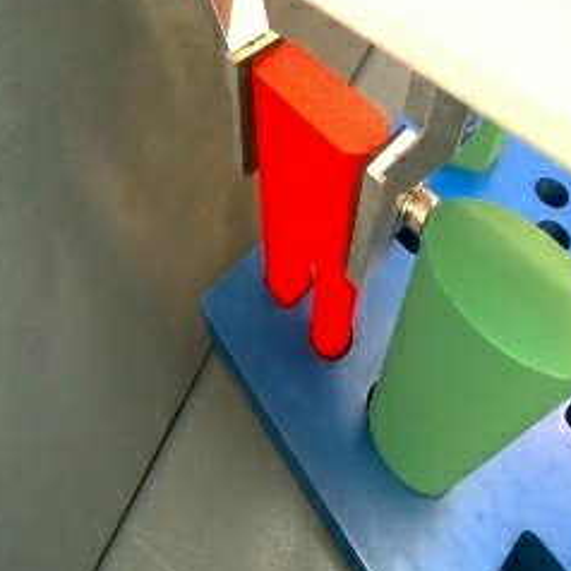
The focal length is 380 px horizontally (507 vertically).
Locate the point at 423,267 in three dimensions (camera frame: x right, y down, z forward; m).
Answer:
(0.036, -0.004, 0.098)

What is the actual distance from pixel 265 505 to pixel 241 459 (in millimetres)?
24

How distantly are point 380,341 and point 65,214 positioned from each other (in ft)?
0.56

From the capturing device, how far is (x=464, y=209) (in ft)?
0.32

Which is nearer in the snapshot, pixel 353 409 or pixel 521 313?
pixel 521 313

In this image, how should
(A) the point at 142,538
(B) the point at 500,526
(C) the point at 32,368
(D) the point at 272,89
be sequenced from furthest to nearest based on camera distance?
(A) the point at 142,538
(C) the point at 32,368
(B) the point at 500,526
(D) the point at 272,89

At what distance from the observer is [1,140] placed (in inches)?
7.00

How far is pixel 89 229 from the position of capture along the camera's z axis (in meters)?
0.20

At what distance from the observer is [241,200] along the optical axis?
26.3 centimetres

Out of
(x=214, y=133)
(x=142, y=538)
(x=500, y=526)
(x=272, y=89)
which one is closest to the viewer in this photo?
(x=272, y=89)

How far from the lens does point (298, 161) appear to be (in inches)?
5.18

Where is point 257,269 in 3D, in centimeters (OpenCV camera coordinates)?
(-1.6, -0.7, 21.9)

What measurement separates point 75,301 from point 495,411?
191 millimetres

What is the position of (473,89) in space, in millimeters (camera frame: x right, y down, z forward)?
(34, -26, 67)

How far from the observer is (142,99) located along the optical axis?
222mm

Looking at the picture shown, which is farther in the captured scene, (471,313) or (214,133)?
(214,133)

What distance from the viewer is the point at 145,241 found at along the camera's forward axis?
0.22 meters

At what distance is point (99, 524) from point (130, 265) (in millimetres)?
105

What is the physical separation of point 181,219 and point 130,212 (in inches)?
1.21

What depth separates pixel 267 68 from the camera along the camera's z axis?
13.2 cm

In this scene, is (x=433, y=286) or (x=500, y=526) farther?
(x=500, y=526)

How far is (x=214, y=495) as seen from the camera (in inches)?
8.33

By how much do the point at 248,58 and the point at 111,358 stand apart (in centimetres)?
14.1
